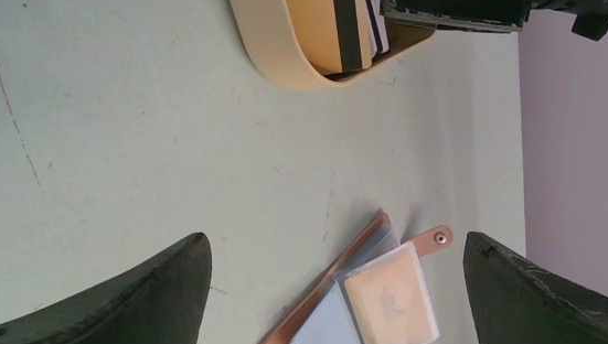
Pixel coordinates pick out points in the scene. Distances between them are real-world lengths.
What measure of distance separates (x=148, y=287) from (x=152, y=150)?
5.45 inches

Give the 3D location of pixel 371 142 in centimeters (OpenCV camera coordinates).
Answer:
(5.4, -2.3, 37.2)

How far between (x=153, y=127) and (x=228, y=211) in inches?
2.43

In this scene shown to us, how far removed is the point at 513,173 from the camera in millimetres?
651

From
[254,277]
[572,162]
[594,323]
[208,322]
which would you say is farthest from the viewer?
[572,162]

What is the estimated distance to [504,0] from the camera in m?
0.258

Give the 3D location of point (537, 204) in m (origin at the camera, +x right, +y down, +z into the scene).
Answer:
(0.379, 0.053, 0.738)

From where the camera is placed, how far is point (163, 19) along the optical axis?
0.237 m

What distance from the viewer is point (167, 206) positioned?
236mm

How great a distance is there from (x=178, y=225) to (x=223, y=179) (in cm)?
3.7

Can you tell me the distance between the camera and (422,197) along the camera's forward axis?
437mm

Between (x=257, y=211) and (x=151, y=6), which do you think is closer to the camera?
(x=151, y=6)

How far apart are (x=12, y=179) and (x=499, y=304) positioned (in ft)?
0.582

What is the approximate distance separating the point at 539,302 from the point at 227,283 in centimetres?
19.8

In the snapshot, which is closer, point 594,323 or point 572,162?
point 594,323

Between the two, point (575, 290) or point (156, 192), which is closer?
point (575, 290)

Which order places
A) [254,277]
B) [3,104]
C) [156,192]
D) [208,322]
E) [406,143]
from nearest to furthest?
[3,104] → [156,192] → [208,322] → [254,277] → [406,143]

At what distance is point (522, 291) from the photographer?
9.7 centimetres

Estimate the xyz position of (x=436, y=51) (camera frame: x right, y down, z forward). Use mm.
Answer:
(132, -120, 464)

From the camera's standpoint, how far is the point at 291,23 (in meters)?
0.241

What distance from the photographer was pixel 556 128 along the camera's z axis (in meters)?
0.705

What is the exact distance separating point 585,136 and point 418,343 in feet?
1.643

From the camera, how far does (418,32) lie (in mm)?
360
